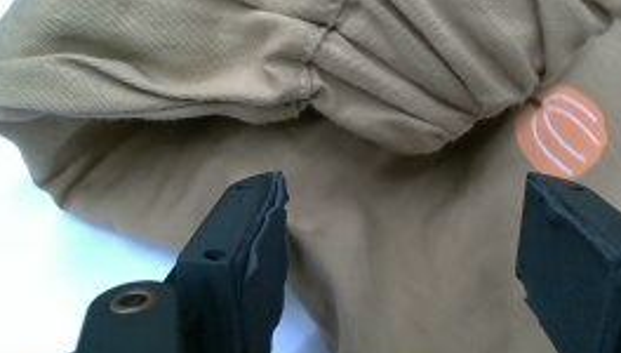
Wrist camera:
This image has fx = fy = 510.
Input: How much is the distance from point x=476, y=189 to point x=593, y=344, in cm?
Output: 7.0cm
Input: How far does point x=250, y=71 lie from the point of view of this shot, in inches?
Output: 4.2in
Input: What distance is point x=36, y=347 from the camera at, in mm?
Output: 132mm
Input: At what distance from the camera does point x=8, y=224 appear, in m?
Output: 0.156m
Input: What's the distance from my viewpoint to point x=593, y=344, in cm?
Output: 6.8cm
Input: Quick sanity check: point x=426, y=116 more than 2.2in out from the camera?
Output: yep
